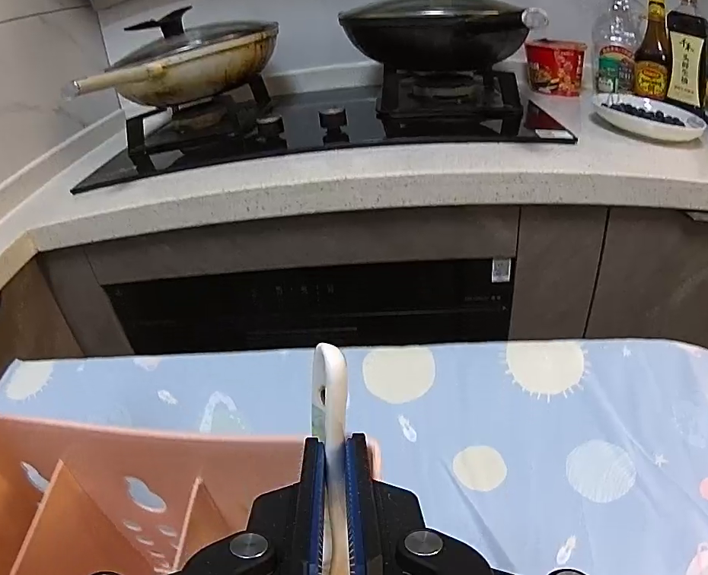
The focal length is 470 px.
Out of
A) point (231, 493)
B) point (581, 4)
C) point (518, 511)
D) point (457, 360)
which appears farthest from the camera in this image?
point (581, 4)

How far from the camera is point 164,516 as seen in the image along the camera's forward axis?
0.535 ft

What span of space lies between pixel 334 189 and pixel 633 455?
403mm

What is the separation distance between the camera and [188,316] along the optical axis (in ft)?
2.197

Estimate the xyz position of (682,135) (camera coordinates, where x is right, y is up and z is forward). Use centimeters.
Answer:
(48.2, 23.8, 54.7)

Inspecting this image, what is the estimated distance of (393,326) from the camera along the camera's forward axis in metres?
0.655

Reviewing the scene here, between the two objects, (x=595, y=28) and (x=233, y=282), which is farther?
(x=595, y=28)

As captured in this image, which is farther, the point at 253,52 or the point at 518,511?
the point at 253,52

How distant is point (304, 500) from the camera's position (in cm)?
8.4

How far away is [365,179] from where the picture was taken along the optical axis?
51.8 centimetres

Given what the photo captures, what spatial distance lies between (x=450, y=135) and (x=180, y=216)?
366 mm

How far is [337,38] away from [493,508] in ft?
3.225

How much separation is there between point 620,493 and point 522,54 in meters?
0.908

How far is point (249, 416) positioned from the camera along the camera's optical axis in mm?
312

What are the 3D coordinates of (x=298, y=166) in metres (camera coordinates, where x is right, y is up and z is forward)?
(-0.068, 0.151, 0.570)

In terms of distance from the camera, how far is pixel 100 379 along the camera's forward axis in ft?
1.159

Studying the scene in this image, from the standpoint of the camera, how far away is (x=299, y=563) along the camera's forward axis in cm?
6.8
